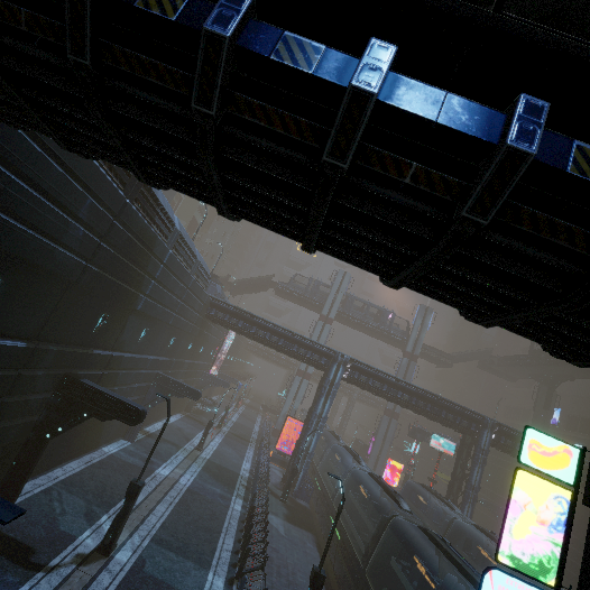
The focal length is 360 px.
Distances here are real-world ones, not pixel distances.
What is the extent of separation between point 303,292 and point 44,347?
47.2 metres

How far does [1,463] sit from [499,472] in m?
52.8

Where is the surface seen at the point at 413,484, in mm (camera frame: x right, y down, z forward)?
(9992, 15939, 31922)

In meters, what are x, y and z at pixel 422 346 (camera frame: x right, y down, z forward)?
(19.87, 7.80, 57.53)

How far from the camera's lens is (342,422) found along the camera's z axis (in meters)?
80.3

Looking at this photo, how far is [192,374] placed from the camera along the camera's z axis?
126 feet

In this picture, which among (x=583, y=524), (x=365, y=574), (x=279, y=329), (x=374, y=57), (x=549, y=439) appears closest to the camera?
(x=374, y=57)

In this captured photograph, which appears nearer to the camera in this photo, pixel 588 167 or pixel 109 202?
pixel 588 167

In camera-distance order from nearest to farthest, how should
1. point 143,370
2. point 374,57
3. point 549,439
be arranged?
1. point 374,57
2. point 549,439
3. point 143,370

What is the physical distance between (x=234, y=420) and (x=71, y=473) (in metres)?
35.6

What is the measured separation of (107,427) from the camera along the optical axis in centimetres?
2210

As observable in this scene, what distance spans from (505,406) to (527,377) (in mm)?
21347

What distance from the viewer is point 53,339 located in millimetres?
13086

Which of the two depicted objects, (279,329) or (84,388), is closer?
(84,388)

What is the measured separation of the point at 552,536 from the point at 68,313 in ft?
48.1

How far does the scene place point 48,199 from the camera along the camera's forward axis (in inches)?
392

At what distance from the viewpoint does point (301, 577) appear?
18.5 meters

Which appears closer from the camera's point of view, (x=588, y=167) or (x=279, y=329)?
(x=588, y=167)

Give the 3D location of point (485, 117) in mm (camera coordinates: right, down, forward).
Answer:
(1609, -1517, 2998)

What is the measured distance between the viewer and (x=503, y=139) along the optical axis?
2.90 metres

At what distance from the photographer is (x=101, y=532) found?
48.1 feet

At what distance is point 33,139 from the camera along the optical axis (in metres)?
8.64

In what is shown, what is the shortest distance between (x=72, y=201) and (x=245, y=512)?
20632 millimetres
